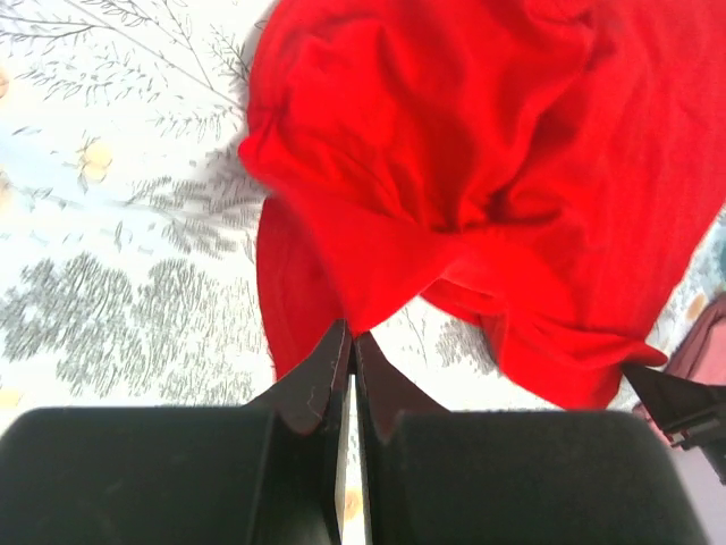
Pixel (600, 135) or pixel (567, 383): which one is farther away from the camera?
pixel (567, 383)

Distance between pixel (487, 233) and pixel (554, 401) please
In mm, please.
233 millimeters

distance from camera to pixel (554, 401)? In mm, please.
446 millimeters

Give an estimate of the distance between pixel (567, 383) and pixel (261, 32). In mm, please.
424 millimeters

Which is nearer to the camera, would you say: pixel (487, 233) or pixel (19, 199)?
pixel (19, 199)

